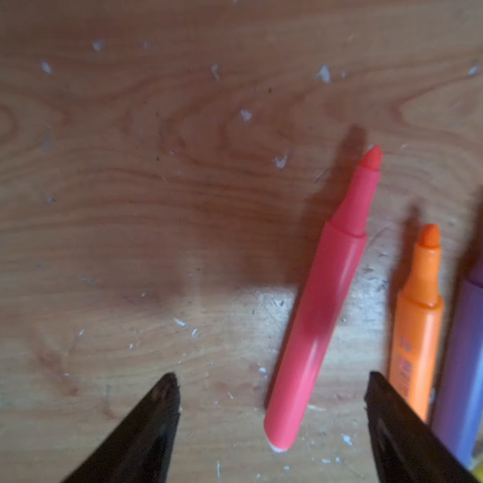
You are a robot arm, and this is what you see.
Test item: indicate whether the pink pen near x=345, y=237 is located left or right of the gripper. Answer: right
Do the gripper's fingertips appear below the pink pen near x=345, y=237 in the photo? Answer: yes
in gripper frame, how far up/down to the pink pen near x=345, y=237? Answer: up by 4.7 centimetres
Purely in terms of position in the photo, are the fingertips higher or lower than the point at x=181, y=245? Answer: lower
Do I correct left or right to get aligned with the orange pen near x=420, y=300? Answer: right
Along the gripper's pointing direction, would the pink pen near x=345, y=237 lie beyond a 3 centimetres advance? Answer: no
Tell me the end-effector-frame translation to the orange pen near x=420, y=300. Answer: right by 5.4 centimetres, up by 2.5 centimetres, forward by 1.3 centimetres
